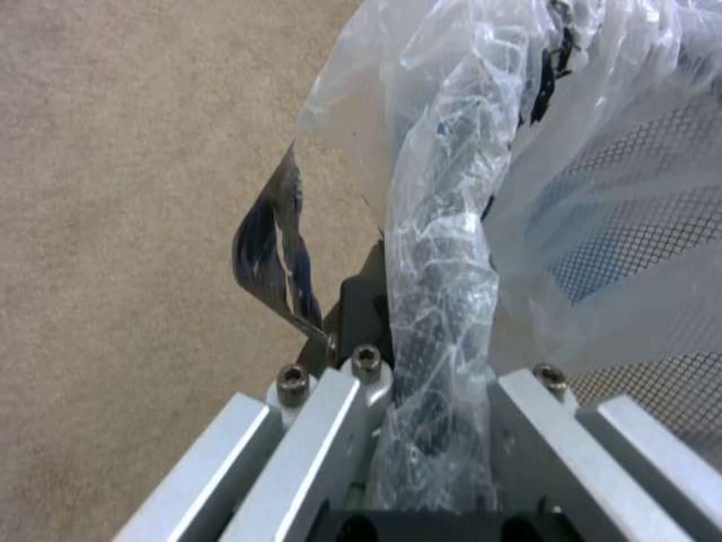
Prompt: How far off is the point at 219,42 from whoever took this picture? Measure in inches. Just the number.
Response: 22.1

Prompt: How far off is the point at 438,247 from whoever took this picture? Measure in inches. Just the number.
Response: 3.9

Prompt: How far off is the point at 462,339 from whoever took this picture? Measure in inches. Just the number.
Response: 3.7

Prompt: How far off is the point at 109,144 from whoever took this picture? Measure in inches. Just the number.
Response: 17.7

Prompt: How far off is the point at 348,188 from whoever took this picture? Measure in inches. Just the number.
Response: 21.3

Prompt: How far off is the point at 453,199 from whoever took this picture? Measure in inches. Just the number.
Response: 4.0

